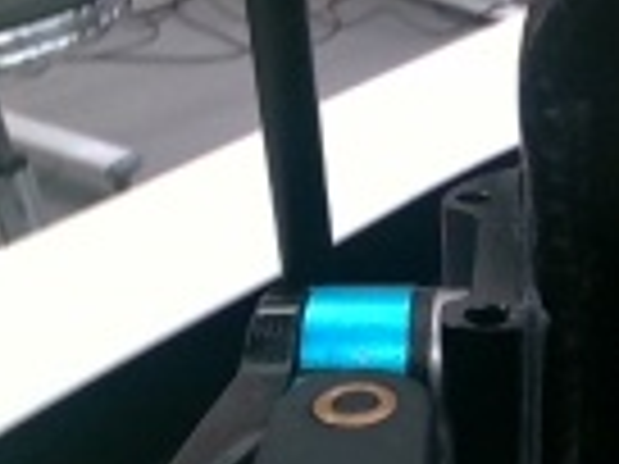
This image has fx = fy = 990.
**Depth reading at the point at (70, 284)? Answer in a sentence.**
The depth of the point at (70, 284) is 33.2 cm.

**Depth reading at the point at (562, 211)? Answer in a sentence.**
The depth of the point at (562, 211) is 8.0 cm.

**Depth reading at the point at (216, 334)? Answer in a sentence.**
The depth of the point at (216, 334) is 22.8 cm.

